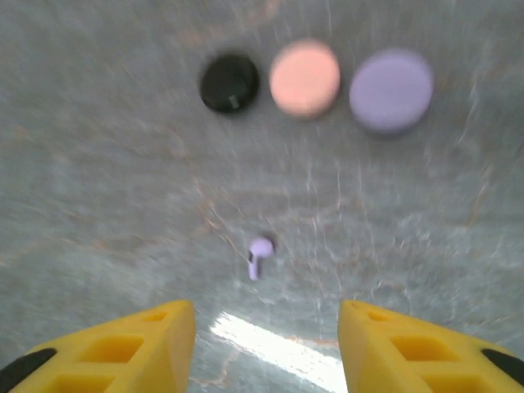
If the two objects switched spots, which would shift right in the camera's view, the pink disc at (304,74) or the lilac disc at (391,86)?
the pink disc
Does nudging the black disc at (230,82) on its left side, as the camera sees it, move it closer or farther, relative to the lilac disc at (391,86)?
closer
